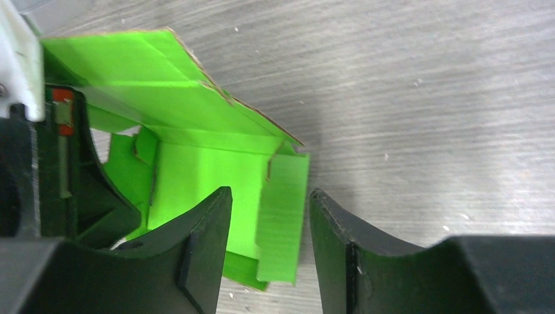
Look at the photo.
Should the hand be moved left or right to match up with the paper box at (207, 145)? Left, as far as I can tell.
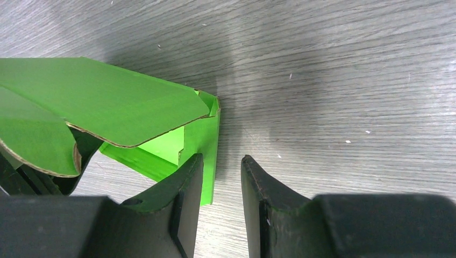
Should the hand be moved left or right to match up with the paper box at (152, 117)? Left, as far as I can tell.
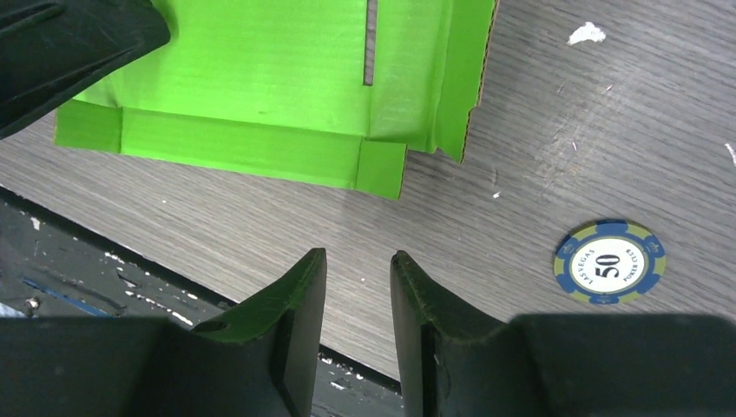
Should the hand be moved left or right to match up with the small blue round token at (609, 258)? Right, as far as I can tell.
